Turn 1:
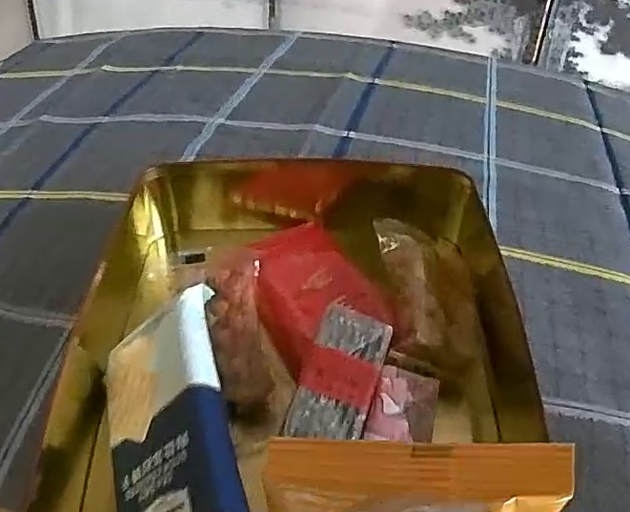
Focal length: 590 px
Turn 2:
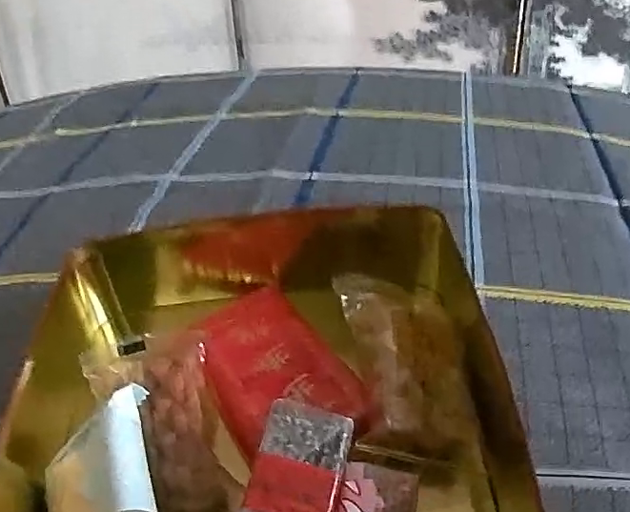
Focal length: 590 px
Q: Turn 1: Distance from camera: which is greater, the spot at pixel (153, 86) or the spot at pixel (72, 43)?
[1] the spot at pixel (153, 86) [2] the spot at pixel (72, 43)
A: 2
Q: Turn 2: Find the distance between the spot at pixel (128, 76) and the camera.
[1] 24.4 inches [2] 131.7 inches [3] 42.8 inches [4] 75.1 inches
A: 3
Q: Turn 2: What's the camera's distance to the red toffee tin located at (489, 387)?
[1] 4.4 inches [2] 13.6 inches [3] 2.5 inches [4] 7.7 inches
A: 4
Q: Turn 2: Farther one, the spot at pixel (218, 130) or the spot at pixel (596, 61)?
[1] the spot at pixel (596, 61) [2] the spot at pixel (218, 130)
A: 1
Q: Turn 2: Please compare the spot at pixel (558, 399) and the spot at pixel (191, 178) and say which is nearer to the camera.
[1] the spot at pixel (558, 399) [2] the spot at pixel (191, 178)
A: 1
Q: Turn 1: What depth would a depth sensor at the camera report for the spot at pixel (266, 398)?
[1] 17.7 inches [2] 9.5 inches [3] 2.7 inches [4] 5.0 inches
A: 2
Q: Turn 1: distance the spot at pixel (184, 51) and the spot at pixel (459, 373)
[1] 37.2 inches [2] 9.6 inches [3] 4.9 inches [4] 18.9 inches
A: 4
